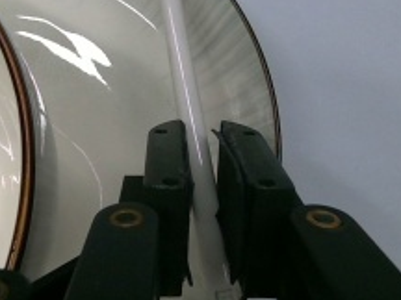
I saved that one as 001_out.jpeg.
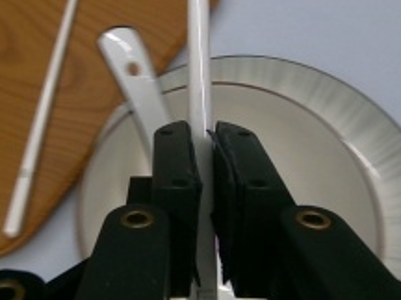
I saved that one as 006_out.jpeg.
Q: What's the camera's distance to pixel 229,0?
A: Pixel 229,0 sits 30.3 cm from the camera.
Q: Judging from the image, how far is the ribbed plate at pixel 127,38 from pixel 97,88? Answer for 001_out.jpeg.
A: distance from the ribbed plate at pixel 127,38 to pixel 97,88 is roughly 2.1 cm
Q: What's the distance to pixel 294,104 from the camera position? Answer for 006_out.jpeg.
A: The camera sees pixel 294,104 at a depth of 17.7 cm.
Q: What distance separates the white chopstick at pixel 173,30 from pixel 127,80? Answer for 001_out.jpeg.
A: Measured in 3D, the distance from the white chopstick at pixel 173,30 to pixel 127,80 is 4.2 cm.
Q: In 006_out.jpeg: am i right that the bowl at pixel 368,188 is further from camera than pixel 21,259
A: no
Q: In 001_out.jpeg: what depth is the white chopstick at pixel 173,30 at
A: In camera coordinates, the white chopstick at pixel 173,30 has a depth of 10.0 cm.
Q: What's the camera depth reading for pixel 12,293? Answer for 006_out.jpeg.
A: Measured from the camera, pixel 12,293 is 5.9 cm away.
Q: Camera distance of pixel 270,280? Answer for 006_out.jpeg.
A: Pixel 270,280 is at a depth of 8.0 cm.
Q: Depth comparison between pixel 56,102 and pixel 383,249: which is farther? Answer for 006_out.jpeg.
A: Between pixel 383,249 and pixel 56,102, the one that lies farther from the camera is pixel 56,102.
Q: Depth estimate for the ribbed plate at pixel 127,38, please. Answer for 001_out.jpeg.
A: The distance from the camera to the ribbed plate at pixel 127,38 comes out to 13.9 cm.
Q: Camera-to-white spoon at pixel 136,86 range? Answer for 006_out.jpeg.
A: From where the picture was taken, the white spoon at pixel 136,86 is about 16.5 cm away.
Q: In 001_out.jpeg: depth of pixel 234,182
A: Measured from the camera, pixel 234,182 is 8.2 cm away.
